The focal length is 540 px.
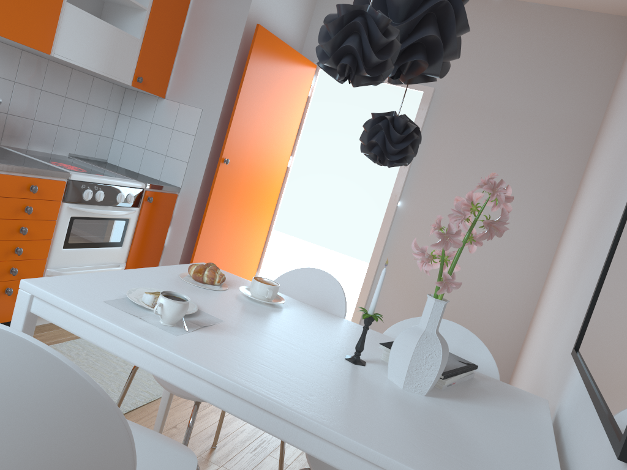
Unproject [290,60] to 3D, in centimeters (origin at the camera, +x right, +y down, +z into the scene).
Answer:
(-5, -121, 391)

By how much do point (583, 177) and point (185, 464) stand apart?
10.3 feet

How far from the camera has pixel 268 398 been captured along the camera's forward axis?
1075 millimetres

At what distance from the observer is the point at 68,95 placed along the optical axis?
3.46 metres

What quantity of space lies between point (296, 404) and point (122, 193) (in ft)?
7.79

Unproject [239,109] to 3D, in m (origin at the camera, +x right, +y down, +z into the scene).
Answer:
(-0.38, -0.79, 3.56)

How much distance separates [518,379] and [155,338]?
259cm

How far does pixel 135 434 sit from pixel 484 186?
1067mm

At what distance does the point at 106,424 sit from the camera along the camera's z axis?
0.84m

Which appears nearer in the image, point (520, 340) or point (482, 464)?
point (482, 464)

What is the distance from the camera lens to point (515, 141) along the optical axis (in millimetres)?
3756

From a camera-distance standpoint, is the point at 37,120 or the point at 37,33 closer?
the point at 37,33

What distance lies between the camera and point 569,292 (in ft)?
7.28

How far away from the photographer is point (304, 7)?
4.16 m

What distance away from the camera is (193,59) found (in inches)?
144

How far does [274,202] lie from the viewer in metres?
4.34

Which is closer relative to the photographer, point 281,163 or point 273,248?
point 281,163

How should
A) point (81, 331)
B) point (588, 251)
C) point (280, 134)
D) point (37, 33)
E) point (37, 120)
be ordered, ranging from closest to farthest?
point (81, 331) → point (588, 251) → point (37, 33) → point (37, 120) → point (280, 134)

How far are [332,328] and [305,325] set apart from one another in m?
0.10

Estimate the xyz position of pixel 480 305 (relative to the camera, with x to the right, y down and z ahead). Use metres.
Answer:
(1.29, 0.54, 3.83)

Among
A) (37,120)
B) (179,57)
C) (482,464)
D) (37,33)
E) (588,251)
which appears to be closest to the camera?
(482,464)

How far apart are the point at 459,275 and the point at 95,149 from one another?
273 centimetres

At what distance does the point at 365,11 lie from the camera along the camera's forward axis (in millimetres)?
1050
